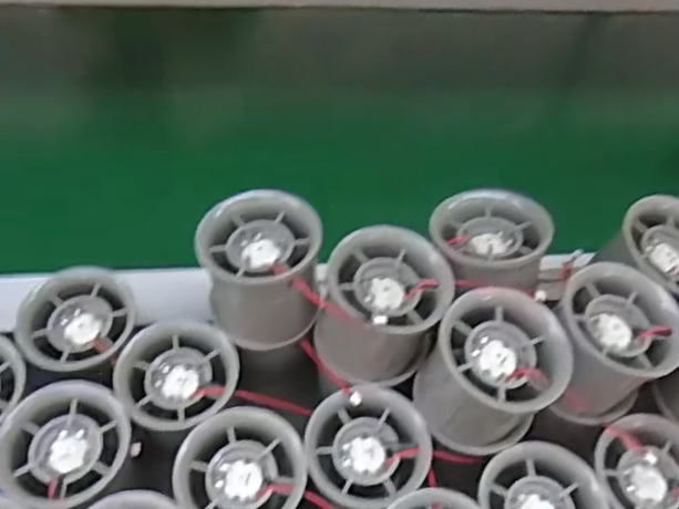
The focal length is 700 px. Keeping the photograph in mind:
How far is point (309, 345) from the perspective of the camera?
0.344 metres

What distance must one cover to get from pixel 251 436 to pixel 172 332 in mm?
66

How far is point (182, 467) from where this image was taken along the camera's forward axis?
30.4cm

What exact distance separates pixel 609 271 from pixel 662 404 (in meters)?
0.080

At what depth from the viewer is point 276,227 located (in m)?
0.334

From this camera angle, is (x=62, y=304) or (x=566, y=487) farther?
(x=62, y=304)

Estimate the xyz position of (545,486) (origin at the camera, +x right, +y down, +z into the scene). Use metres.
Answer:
(0.094, 0.106, 0.317)

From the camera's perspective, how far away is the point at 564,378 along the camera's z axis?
293 mm

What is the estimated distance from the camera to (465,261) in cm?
32.2

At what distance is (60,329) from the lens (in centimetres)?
34.8

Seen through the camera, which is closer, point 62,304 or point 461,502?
point 461,502

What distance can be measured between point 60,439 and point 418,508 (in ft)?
0.536

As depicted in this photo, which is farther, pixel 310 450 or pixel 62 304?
pixel 62 304

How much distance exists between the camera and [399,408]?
1.081 feet

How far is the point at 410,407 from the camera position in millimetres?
328

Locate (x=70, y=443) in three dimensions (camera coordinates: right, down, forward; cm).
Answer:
(-12.2, 8.6, 31.7)

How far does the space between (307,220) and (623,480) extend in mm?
190

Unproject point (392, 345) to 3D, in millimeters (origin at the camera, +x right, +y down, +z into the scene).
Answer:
(25, 43, 326)

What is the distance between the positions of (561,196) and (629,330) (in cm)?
119.6

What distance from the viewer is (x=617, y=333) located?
314 millimetres

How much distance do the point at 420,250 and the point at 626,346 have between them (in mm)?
101
